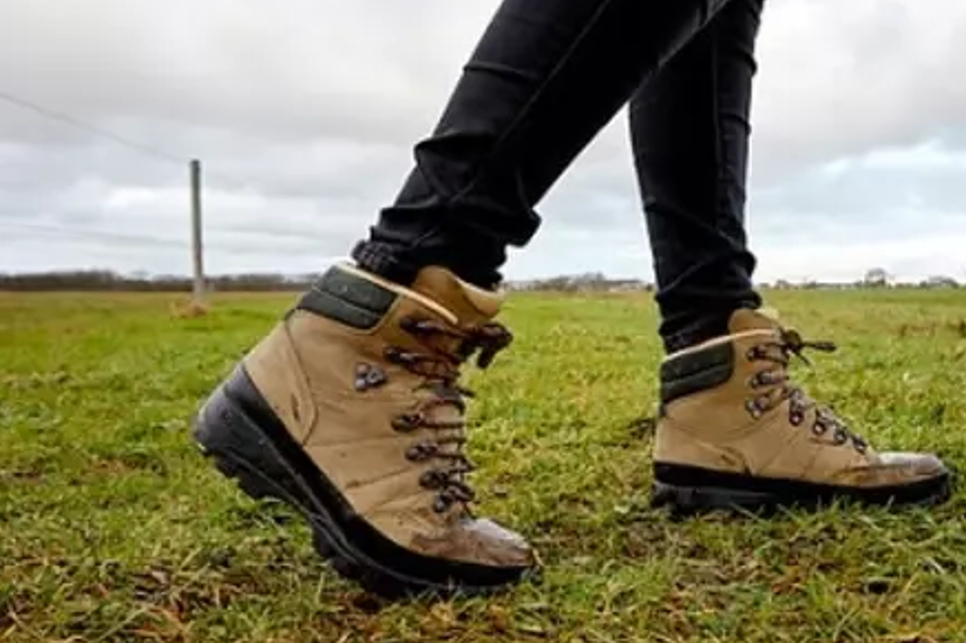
Operator: Say the depth of the tan leather hiking boot @ [370, 429]. Give it in millimeters.
Robot: ~776 millimeters
